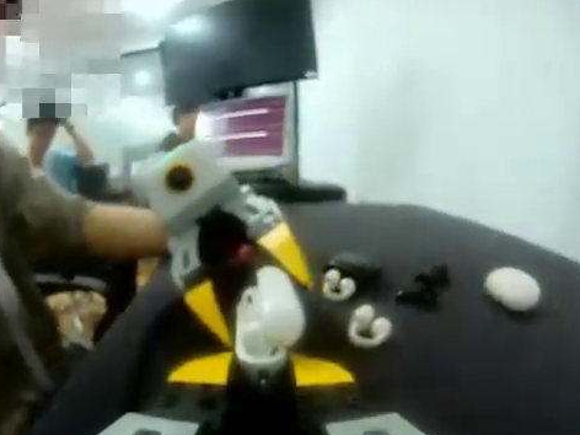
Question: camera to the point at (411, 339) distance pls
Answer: I'd say 14.2 cm.

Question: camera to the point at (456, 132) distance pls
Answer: I'd say 61.0 cm.

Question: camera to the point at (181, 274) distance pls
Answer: I'd say 17.5 cm.

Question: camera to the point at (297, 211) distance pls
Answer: I'd say 62.4 cm.

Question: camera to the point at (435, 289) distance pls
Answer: I'd say 21.2 cm.

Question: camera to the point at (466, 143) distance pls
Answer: I'd say 58.1 cm.

